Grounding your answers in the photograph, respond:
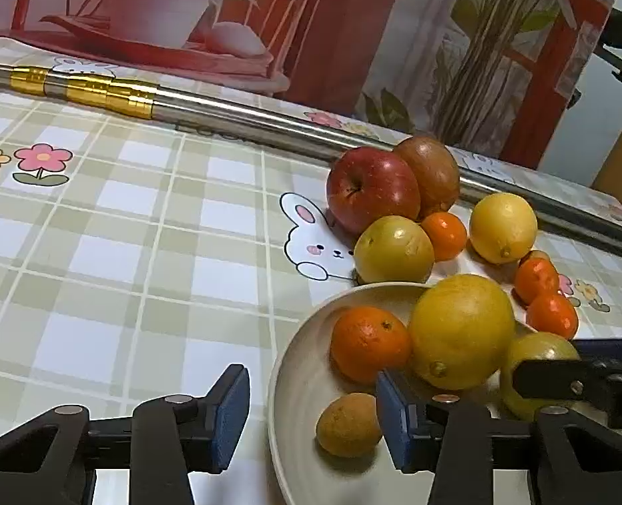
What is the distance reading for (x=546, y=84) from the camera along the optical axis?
2.549 feet

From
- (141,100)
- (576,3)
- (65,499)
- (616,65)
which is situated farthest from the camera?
(616,65)

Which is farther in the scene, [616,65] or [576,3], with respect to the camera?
[616,65]

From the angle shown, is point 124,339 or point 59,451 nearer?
point 59,451

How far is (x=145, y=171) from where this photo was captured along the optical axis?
328 mm

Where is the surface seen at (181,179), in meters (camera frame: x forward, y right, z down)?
(0.335, -0.089, -0.050)

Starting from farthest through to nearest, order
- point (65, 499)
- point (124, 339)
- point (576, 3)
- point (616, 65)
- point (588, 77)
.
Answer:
1. point (588, 77)
2. point (616, 65)
3. point (576, 3)
4. point (124, 339)
5. point (65, 499)

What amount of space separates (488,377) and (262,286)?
0.129 m

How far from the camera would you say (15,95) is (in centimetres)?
36.2

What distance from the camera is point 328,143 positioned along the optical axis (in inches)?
16.40

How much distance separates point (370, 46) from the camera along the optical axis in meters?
0.704

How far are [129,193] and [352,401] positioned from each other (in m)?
0.198

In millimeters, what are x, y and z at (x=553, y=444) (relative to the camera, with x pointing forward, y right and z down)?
(78, 44, 35)

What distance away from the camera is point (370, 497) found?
7.21 inches

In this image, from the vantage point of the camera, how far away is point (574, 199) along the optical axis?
60.9 centimetres

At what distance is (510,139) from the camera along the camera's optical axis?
0.831 metres

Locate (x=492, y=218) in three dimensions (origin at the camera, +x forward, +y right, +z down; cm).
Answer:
(35.6, 13.5, -2.6)

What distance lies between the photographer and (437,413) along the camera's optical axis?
0.104 m

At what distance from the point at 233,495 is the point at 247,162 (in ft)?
0.875

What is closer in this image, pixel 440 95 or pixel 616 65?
pixel 440 95

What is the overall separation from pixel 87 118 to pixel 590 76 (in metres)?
1.088

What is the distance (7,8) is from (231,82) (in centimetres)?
35.7

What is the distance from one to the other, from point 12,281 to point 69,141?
0.153 metres
